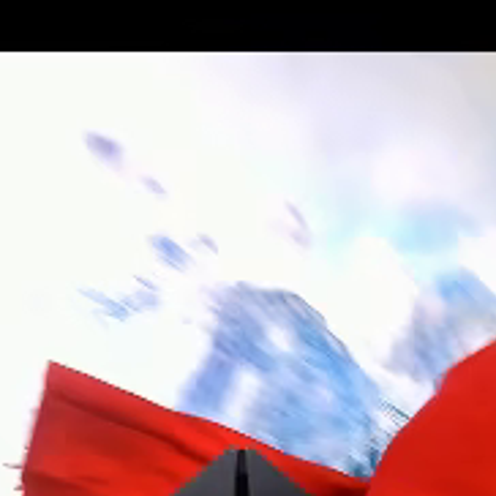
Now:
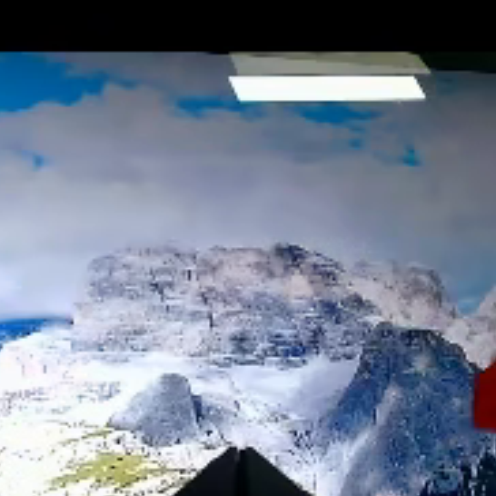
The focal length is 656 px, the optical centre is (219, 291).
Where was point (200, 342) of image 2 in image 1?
out of view
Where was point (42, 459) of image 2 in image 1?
out of view
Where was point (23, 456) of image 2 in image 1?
out of view
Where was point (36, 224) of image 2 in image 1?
out of view
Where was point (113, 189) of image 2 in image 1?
out of view
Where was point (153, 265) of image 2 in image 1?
out of view
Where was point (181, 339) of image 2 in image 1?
out of view
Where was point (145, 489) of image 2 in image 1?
out of view
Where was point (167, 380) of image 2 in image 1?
out of view
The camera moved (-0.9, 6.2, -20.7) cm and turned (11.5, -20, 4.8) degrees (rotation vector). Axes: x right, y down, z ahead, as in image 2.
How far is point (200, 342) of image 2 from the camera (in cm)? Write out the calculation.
In image 1: out of view, so can't triangulate
Depth ≈ 57.0 cm
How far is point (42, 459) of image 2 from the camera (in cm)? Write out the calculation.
In image 1: out of view, so can't triangulate
Depth ≈ 49.2 cm
